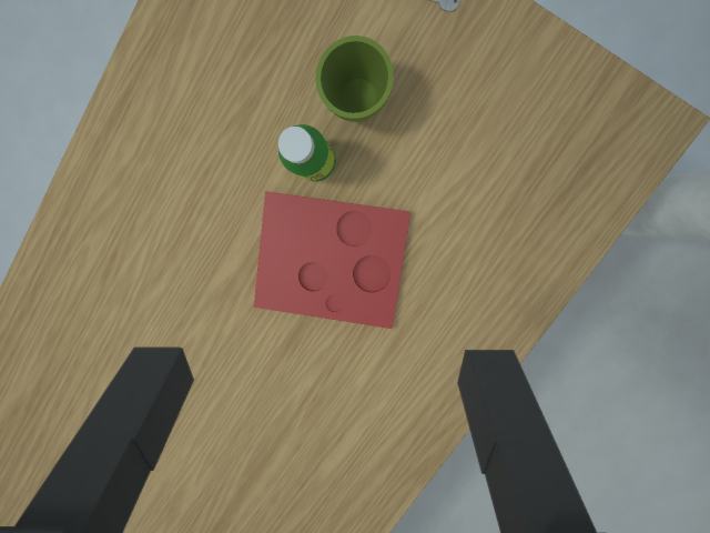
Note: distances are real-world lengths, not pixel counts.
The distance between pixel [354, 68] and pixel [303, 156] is 0.132 m.
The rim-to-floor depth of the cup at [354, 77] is 0.060 m.
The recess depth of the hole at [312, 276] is 0.006 m.
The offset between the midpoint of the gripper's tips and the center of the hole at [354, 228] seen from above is 0.035 m.
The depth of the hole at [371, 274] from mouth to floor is 0.007 m.
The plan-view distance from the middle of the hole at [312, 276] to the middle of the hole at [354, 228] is 0.074 m.
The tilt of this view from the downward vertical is 9°.
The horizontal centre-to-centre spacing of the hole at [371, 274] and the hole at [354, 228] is 0.056 m.
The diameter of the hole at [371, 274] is 0.044 m.
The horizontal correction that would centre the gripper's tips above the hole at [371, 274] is 0.021 m.
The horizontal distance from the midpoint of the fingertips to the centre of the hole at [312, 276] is 0.069 m.
